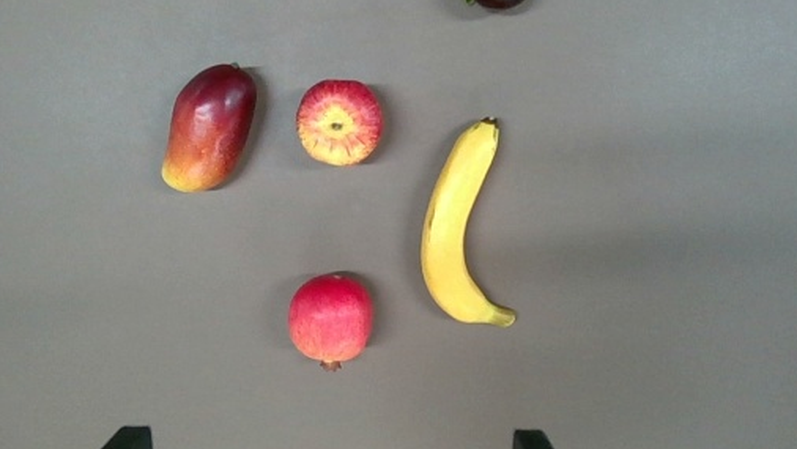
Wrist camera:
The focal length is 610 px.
Vertical direction in the photo, the curved yellow banana to the oblong dark-red mango: up.
compared to the oblong dark-red mango, the curved yellow banana is more to the right in this shot.
Carrying the apple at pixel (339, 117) to the oblong dark-red mango means a horizontal move to the left in the frame.
The curved yellow banana is the target; the vertical direction the apple needs to travel in the image is down.
